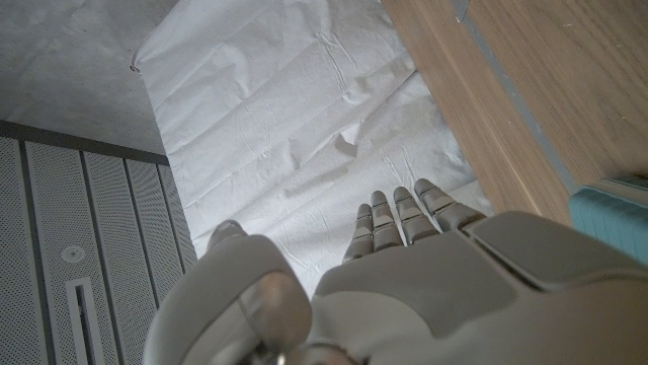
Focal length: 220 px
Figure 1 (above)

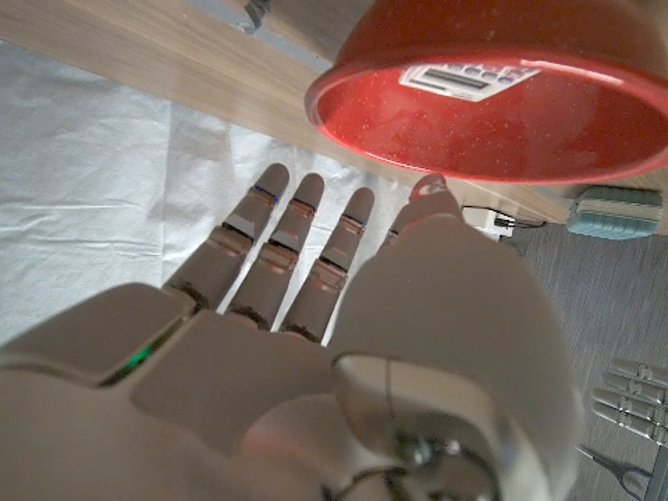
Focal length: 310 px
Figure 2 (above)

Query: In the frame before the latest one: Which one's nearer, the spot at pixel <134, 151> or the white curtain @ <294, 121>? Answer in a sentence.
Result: I'd say the white curtain @ <294, 121>.
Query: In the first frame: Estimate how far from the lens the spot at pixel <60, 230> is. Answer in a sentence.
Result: It's roughly 39.9 inches from the lens.
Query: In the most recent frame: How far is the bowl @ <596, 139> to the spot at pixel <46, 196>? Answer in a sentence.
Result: It comes to 19.5 inches.
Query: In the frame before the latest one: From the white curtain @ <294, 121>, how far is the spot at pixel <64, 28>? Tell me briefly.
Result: Best guess: 35.6 inches.
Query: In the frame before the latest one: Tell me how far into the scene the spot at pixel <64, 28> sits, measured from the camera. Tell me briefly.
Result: Depth: 31.6 inches.
